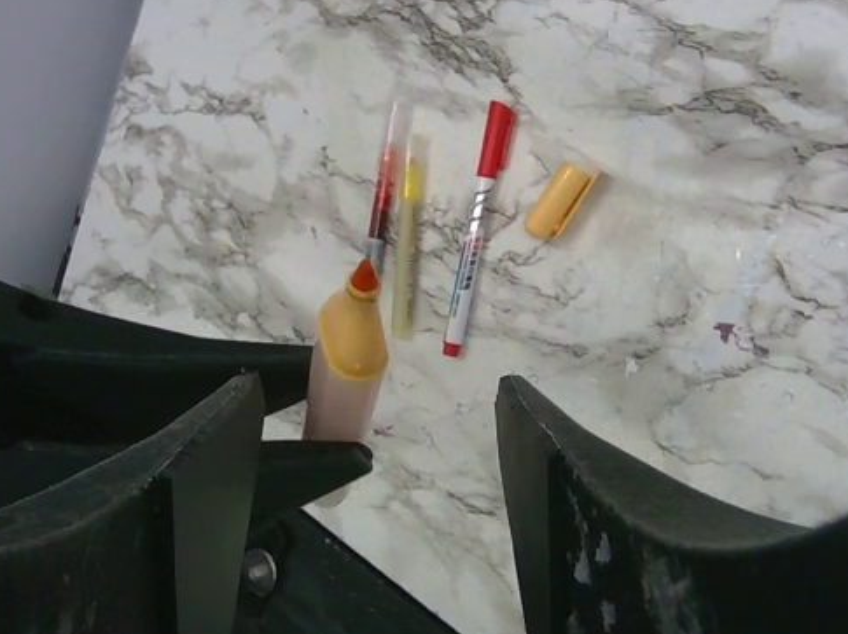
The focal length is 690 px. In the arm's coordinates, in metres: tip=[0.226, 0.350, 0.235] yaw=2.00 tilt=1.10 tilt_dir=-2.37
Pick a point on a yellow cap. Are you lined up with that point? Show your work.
Yellow cap: pixel (570, 182)
Going straight down, the gripper lands at: (378, 391)
Gap right in the image ≈ -0.024 m, after correcting for the viewing angle (in raw pixels, the point is right of the landing spot)
Gap up in the image ≈ 0.100 m
Image right, in the arm's axes = (cos(yaw), sin(yaw)) = (cos(2.00), sin(2.00)) = (-0.416, 0.909)
Image up, in the arm's axes = (-sin(yaw), cos(yaw)) = (-0.909, -0.416)
Move = gap right · image right + gap up · image up = -0.024 · (-0.416, 0.909) + 0.100 · (-0.909, -0.416) = (-0.081, -0.063) m
New position = tip + move = (0.226, 0.350) + (-0.081, -0.063) = (0.145, 0.287) m
Length of the move = √((-0.081)² + (-0.063)²) = 0.103 m
Lined up (within 0.02 m)? 0.103 ≥ 0.02, so no
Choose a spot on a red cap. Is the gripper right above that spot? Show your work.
Red cap: pixel (500, 117)
Going straight down, the gripper lands at: (378, 391)
Gap right in the image ≈ -0.064 m, after correcting for the viewing angle (in raw pixels, the point is right of the landing spot)
Gap up in the image ≈ 0.145 m
Image right, in the arm's axes = (cos(yaw), sin(yaw)) = (cos(2.00), sin(2.00)) = (-0.416, 0.909)
Image up, in the arm's axes = (-sin(yaw), cos(yaw)) = (-0.909, -0.416)
Move = gap right · image right + gap up · image up = -0.064 · (-0.416, 0.909) + 0.145 · (-0.909, -0.416) = (-0.105, -0.118) m
New position = tip + move = (0.226, 0.350) + (-0.105, -0.118) = (0.121, 0.232) m
Length of the move = √((-0.105)² + (-0.118)²) = 0.158 m
Lined up (within 0.02 m)? 0.158 ≥ 0.02, so no
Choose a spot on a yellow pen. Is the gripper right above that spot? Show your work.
Yellow pen: pixel (417, 152)
Going straight down, the gripper lands at: (378, 391)
Gap right in the image ≈ -0.124 m, after correcting for the viewing angle (in raw pixels, the point is right of the landing spot)
Gap up in the image ≈ 0.140 m
Image right, in the arm's axes = (cos(yaw), sin(yaw)) = (cos(2.00), sin(2.00)) = (-0.416, 0.909)
Image up, in the arm's axes = (-sin(yaw), cos(yaw)) = (-0.909, -0.416)
Move = gap right · image right + gap up · image up = -0.124 · (-0.416, 0.909) + 0.140 · (-0.909, -0.416) = (-0.076, -0.171) m
New position = tip + move = (0.226, 0.350) + (-0.076, -0.171) = (0.150, 0.179) m
Length of the move = √((-0.076)² + (-0.171)²) = 0.187 m
Lined up (within 0.02 m)? 0.187 ≥ 0.02, so no
